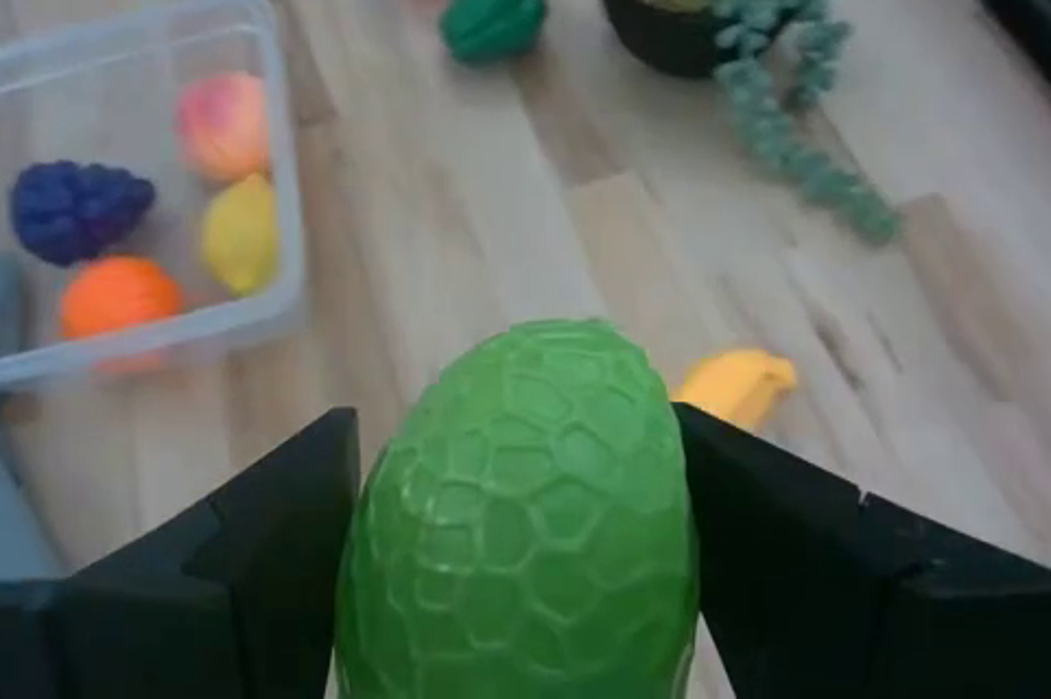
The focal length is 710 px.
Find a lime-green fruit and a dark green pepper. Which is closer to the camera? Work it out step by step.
Lime-green fruit: at (518, 582), depth ≈ 7.1 cm
Dark green pepper: at (494, 14), depth ≈ 33.7 cm
Compare the depths: 7.1 < 33.7
Closer: lime-green fruit
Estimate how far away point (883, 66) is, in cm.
33.7
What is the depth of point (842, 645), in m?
0.064
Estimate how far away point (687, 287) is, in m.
0.308
